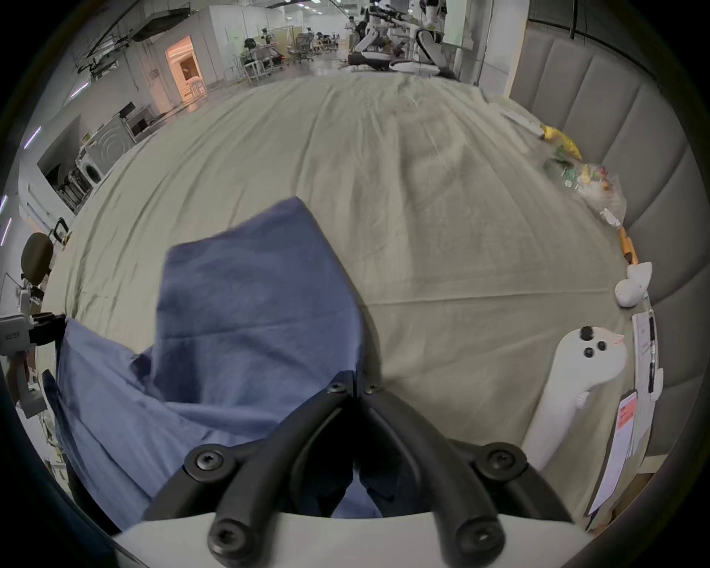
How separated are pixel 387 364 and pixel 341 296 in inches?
2.04

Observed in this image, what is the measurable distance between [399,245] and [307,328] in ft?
0.287

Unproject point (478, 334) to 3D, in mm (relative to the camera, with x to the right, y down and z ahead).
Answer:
(83, 34, 123)

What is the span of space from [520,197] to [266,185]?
10.85 inches

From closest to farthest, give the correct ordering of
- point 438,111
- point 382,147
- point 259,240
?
point 259,240, point 382,147, point 438,111

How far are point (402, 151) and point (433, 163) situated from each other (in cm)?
3.8

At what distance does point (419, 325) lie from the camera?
127mm

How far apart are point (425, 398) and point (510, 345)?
0.238 feet

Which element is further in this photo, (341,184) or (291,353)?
(341,184)

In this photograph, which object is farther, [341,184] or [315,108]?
[315,108]

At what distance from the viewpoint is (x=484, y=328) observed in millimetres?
124

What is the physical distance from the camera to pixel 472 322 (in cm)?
12.6

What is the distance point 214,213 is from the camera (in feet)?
0.565

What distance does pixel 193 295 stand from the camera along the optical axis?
13.2cm

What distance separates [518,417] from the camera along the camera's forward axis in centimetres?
9.4

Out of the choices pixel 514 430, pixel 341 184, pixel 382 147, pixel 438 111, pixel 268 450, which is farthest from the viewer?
pixel 438 111

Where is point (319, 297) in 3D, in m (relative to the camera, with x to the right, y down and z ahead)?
(-0.023, 0.008, 0.135)

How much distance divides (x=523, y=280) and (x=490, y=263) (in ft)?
0.115

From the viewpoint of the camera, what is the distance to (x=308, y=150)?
0.207 metres

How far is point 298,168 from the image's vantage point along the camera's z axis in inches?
7.57

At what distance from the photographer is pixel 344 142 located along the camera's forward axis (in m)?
0.211

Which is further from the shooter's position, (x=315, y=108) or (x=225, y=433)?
(x=315, y=108)

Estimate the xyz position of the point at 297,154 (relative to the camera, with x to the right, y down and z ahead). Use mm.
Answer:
(-66, -149, 205)
